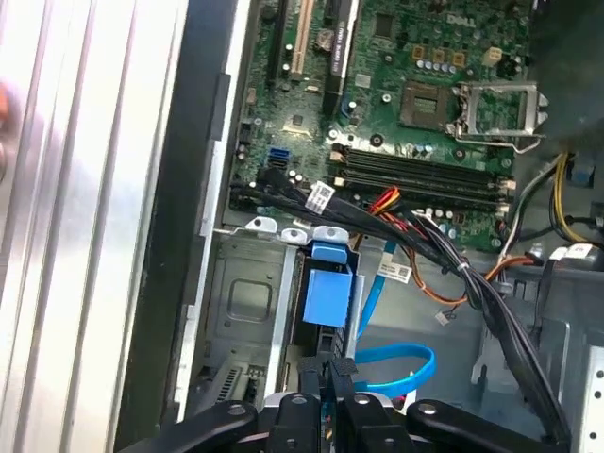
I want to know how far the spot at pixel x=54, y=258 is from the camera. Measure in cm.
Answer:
Approximately 33.7 cm.
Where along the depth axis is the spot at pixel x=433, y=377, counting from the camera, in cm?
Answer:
Approximately 34.1 cm.
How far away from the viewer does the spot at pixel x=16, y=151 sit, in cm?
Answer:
Approximately 33.8 cm.
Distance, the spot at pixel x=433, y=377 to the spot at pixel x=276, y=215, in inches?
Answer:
Approximately 8.1 in.
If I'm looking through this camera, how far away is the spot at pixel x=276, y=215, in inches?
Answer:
Approximately 12.8 in.
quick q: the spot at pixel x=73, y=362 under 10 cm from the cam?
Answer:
No.
